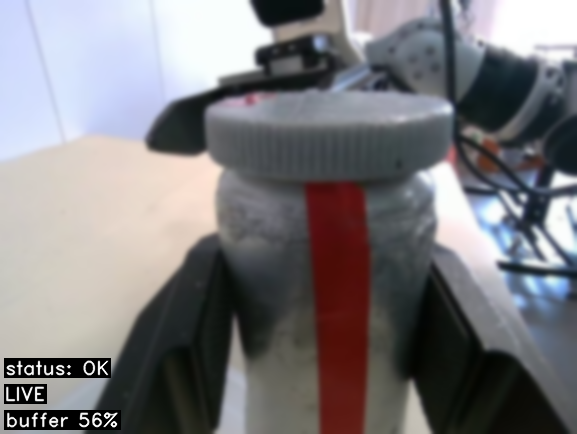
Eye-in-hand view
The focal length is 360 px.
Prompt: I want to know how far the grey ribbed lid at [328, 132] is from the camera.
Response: 5.6 cm.

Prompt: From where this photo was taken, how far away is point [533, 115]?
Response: 24.2 cm.

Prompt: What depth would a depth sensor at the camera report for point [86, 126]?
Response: 75.9 cm.

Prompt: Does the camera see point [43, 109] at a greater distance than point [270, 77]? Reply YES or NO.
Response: YES.

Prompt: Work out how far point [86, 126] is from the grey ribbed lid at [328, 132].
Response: 85.1 cm.

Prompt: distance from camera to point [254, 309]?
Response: 7.1 cm.

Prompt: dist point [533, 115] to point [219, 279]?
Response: 26.3 cm.

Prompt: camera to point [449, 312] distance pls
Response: 6.4 cm.

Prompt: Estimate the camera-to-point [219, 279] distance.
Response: 7.3 cm.

